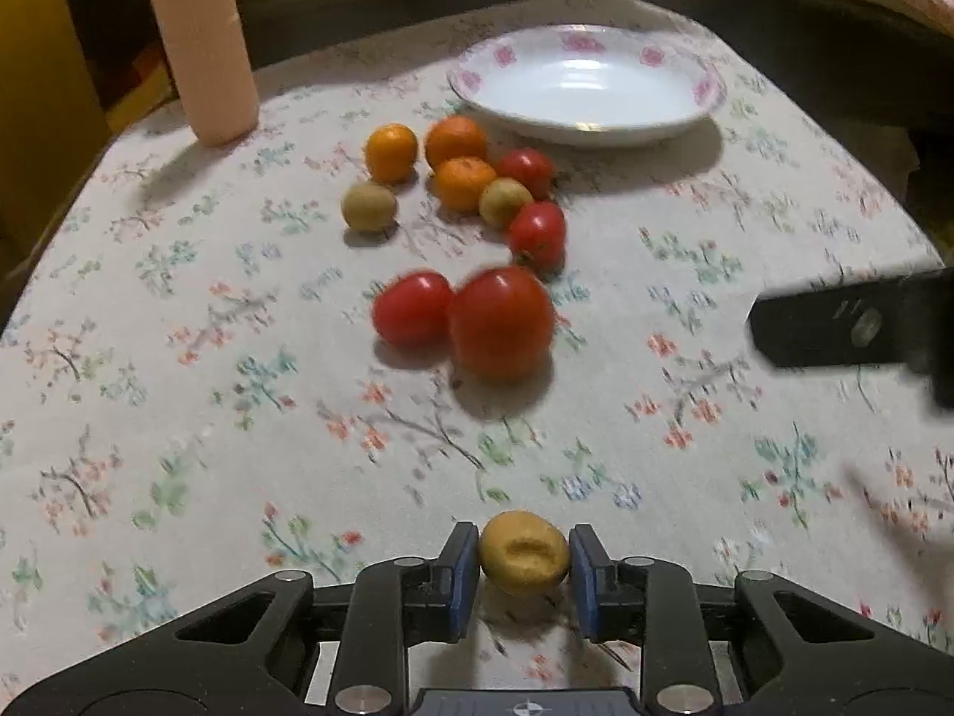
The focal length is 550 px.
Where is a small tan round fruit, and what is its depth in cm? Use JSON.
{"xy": [522, 549], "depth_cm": 14.3}
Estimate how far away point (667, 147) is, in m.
0.31
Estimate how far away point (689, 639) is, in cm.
7.5
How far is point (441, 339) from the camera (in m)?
0.23
